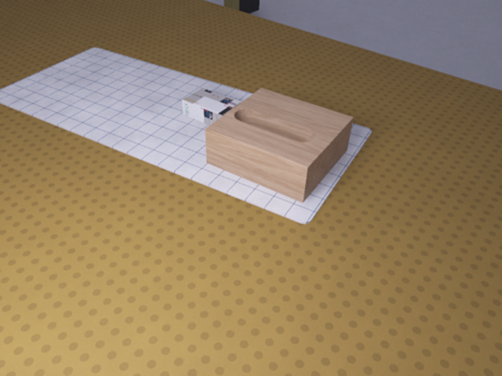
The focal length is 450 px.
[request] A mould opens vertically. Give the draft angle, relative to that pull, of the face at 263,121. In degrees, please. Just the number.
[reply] 0
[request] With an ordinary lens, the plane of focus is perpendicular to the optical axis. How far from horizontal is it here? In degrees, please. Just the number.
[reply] 50
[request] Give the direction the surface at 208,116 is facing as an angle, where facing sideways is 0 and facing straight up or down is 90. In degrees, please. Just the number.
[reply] 0
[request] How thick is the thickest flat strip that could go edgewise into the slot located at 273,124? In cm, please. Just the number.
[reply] 3.5
